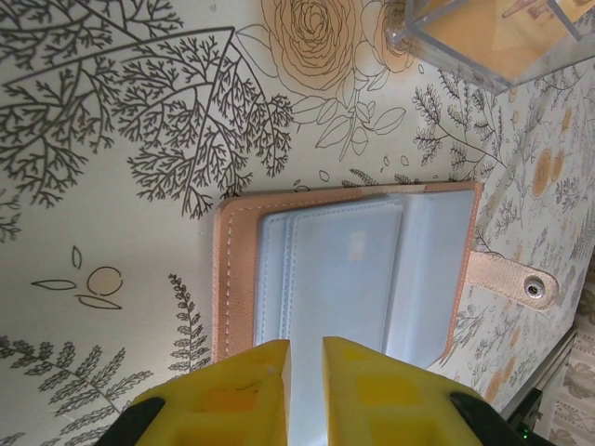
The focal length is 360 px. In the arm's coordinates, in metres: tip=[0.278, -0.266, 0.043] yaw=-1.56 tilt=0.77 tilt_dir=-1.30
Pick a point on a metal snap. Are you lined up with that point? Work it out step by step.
Metal snap: at (534, 285)
Spot straight below the gripper: (263, 328)
Gap right in the picture ≈ 0.152 m
Gap up in the picture ≈ -0.027 m (measured in the arm's xy plane; from this camera angle, the point appears above the landing spot)
Picture right, in the arm's axes = (cos(yaw), sin(yaw)) = (cos(-1.56), sin(-1.56)) = (0.011, -1.000)
Picture up, in the arm's axes = (-sin(yaw), cos(yaw)) = (1.000, 0.011)
Move = gap right × picture right + gap up × picture up = 0.152 × (0.011, -1.000) + (-0.027) × (1.000, 0.011) = (-0.025, -0.152) m
Target = tip + move = (0.278, -0.266) + (-0.025, -0.152) = (0.253, -0.418) m
Distance to move = √((-0.025)² + (-0.152)²) = 0.154 m
Lined up (within 0.02 m)? 0.154 ≥ 0.02, so no
